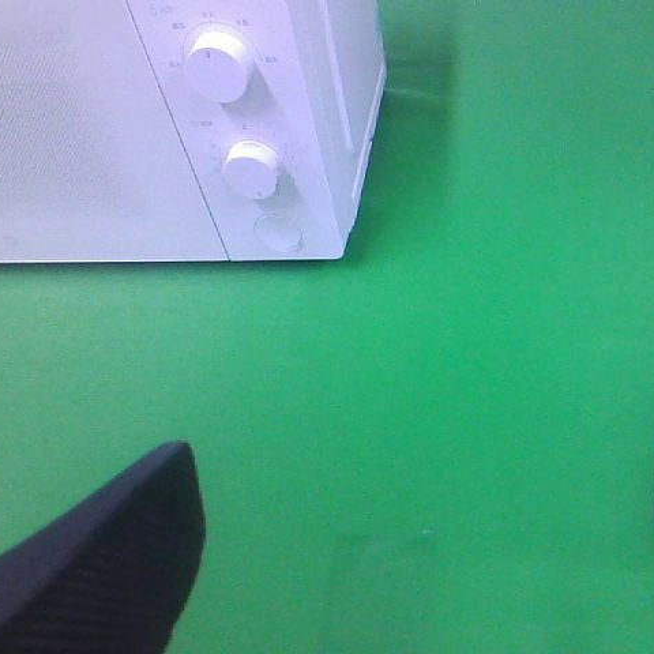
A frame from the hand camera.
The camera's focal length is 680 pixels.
If the gripper and the timer knob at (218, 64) were listed in the camera's left-to-right order, would the timer knob come last?
no
Going by the picture, should the timer knob be shifted left or right to make it more off-centre?
left
